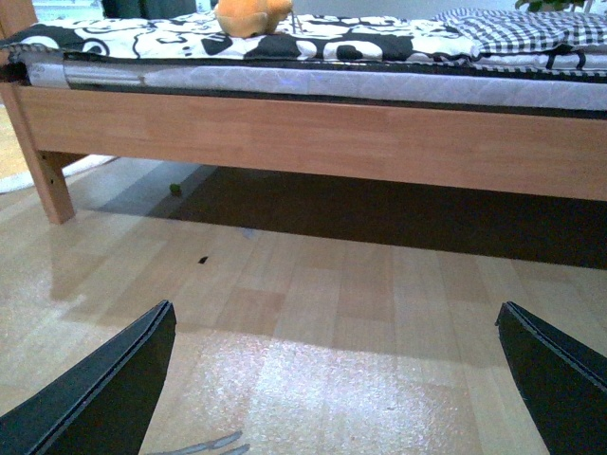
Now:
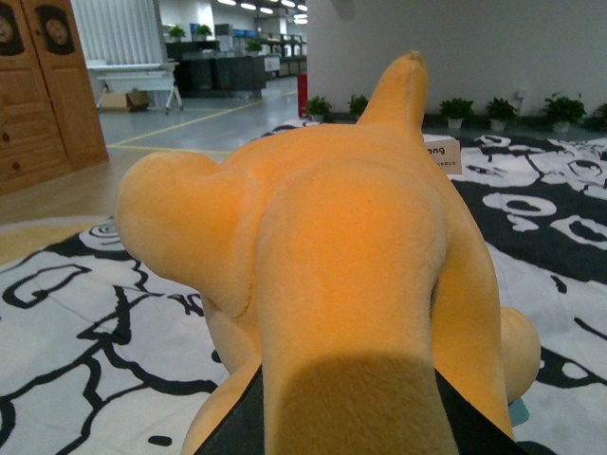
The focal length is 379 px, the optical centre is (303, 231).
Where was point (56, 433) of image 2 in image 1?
out of view
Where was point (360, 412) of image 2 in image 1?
out of view
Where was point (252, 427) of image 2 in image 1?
on the gripper
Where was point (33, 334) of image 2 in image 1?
out of view
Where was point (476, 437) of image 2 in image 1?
on the gripper
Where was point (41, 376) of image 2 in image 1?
out of view
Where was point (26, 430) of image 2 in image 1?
out of view
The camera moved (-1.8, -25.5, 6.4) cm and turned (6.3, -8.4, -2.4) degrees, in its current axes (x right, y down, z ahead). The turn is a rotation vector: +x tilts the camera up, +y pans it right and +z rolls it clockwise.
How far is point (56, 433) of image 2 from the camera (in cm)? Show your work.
In image 1: out of view, so can't triangulate
Depth by eye ≈ 29.8 cm
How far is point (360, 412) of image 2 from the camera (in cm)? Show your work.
In image 1: out of view, so can't triangulate
Depth by eye ≈ 6.0 cm
